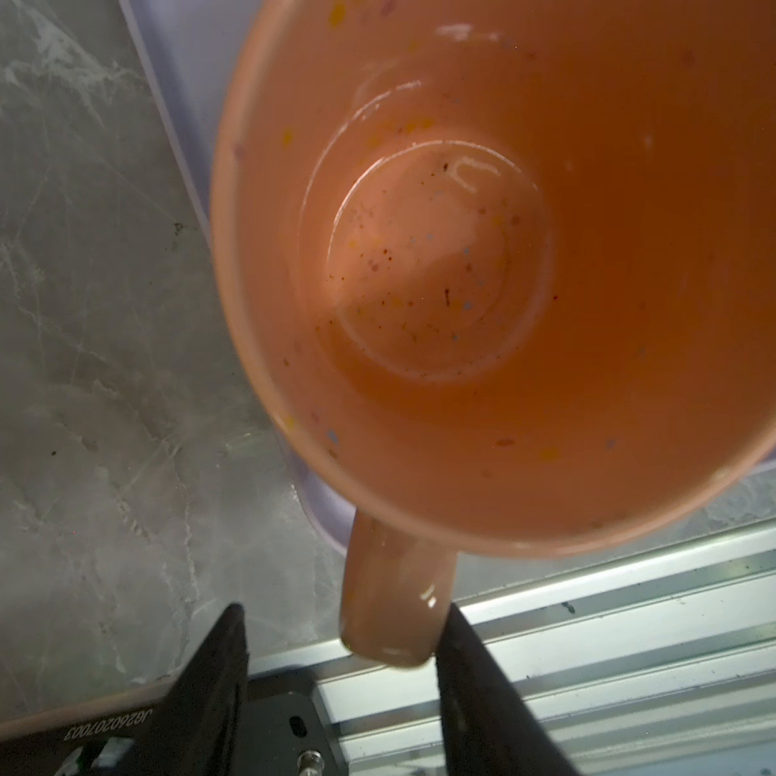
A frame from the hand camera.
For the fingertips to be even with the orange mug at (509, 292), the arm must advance 7.0 cm.
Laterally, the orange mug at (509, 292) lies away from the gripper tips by 5.2 cm right.
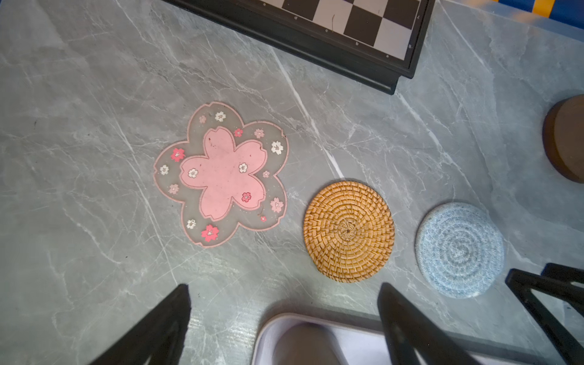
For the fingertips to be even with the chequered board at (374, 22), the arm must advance 21.2 cm.
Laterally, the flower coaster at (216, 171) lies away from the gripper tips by 8.0 cm left.
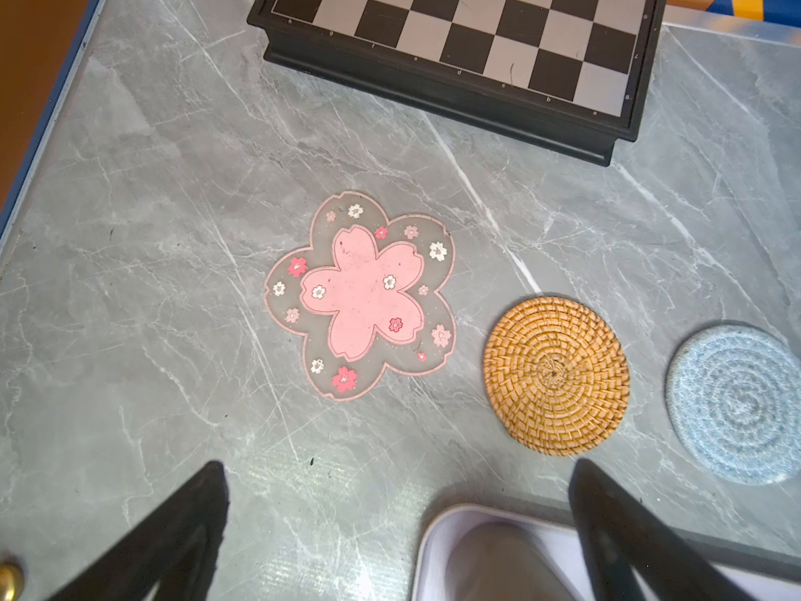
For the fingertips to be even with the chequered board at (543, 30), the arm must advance 27.2 cm.
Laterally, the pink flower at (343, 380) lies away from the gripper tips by 4.3 cm left.
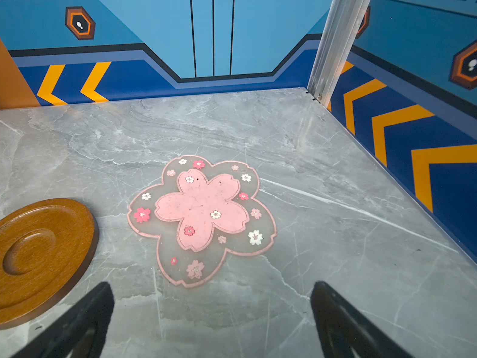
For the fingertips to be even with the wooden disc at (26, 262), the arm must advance 7.0 cm.
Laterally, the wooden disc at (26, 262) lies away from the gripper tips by 17.1 cm left.
